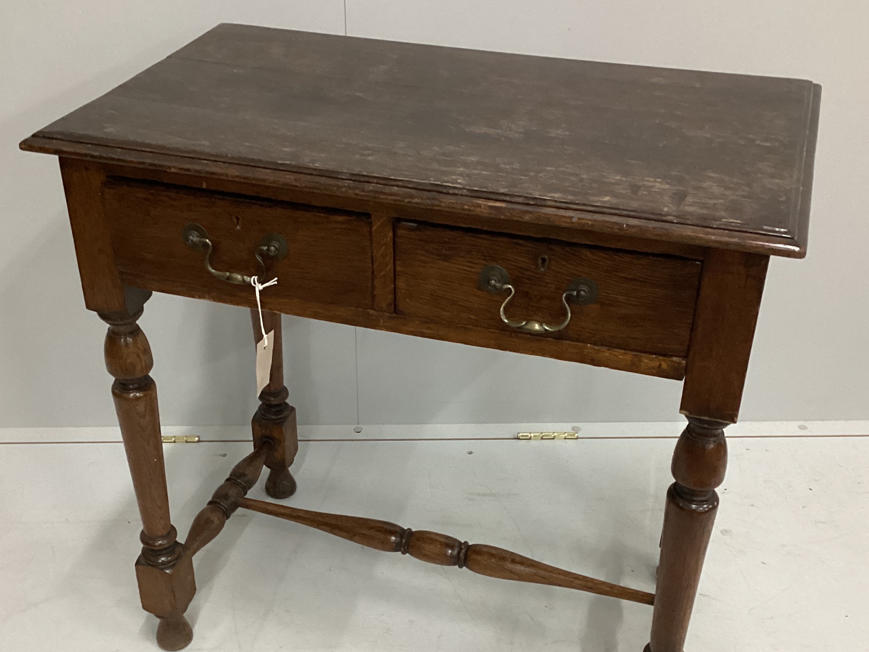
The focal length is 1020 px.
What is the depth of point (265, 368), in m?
1.70
